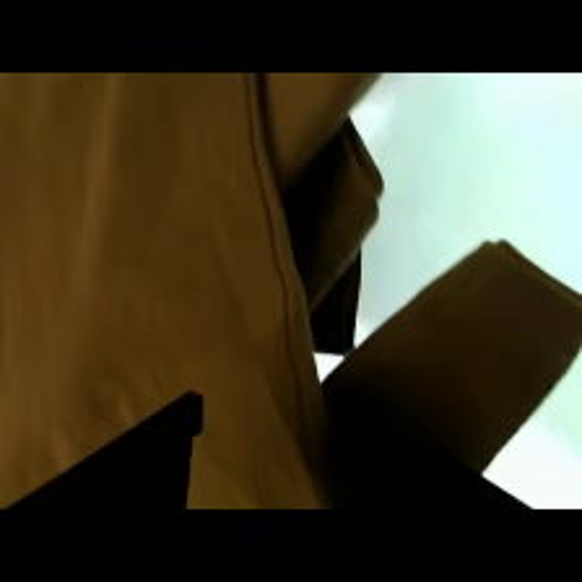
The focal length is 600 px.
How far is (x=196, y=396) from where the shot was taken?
0.160m
